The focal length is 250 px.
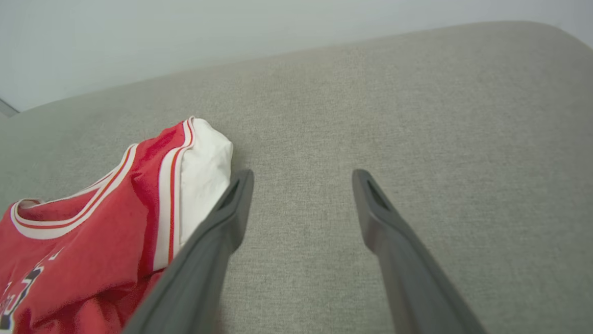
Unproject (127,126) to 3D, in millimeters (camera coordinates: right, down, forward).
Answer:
(-237, -57, 345)

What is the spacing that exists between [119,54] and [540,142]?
79.1 centimetres

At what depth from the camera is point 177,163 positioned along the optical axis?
22.8 cm

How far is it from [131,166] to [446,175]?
0.30m

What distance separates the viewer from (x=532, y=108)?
0.23 m

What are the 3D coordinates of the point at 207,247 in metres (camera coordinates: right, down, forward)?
(-0.027, 0.024, 0.074)

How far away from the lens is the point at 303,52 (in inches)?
15.06

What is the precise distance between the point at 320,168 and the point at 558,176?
0.632 feet

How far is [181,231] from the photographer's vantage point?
211mm

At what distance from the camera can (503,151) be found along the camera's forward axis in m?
0.21

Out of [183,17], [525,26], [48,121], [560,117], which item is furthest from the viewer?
[183,17]

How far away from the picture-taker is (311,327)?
6.64 inches

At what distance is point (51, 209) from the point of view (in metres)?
0.26

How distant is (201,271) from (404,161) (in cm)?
19.8

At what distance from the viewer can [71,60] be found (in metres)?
0.61

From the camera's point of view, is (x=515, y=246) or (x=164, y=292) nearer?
(x=164, y=292)

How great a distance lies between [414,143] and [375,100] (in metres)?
0.07

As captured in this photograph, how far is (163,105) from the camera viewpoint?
0.36m

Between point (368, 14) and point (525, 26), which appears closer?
point (525, 26)

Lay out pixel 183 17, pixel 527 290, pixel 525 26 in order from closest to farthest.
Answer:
pixel 527 290, pixel 525 26, pixel 183 17

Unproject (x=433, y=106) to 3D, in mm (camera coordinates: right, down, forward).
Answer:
(140, -62, 251)

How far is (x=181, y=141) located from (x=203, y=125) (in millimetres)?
27

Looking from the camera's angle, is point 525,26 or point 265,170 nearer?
point 265,170
